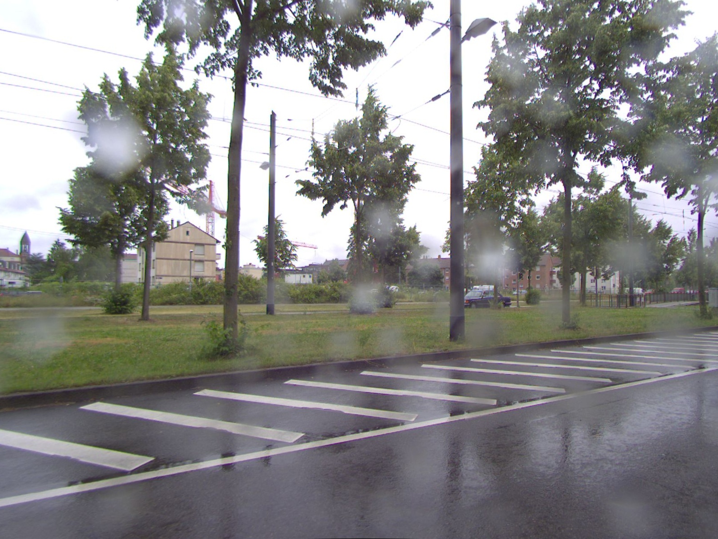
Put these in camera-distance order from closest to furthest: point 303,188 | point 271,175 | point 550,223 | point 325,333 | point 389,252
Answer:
point 325,333
point 271,175
point 303,188
point 550,223
point 389,252

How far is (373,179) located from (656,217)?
62.0 meters

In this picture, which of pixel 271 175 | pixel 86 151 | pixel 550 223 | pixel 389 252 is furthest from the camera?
pixel 389 252

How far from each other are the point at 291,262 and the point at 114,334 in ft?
74.6

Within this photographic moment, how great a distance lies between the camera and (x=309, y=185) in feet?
73.8

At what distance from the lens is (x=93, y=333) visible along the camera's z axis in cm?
1047

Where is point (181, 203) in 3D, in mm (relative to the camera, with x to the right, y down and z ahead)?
(-7250, -2598, 18189)

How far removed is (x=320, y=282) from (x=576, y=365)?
3935cm

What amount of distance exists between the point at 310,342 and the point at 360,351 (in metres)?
1.59

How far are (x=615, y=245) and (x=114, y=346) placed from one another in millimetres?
54612

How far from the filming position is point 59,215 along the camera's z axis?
26.4m

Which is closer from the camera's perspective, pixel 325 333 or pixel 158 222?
pixel 325 333

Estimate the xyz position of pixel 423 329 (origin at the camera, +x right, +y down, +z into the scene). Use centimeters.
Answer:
(182, 160, 1239)

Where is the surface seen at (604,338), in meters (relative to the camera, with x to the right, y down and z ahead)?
(6.58, 1.78, 11.73)

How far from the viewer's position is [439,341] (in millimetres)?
9509

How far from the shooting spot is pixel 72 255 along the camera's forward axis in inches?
2714

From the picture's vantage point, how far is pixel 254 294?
41.6 meters

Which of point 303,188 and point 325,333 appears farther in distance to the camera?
point 303,188

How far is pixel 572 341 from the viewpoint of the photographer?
35.4ft

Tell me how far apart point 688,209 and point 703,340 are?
963cm

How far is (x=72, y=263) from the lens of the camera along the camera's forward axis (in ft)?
221

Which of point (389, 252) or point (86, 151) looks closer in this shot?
point (86, 151)

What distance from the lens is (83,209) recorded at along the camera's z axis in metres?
25.3
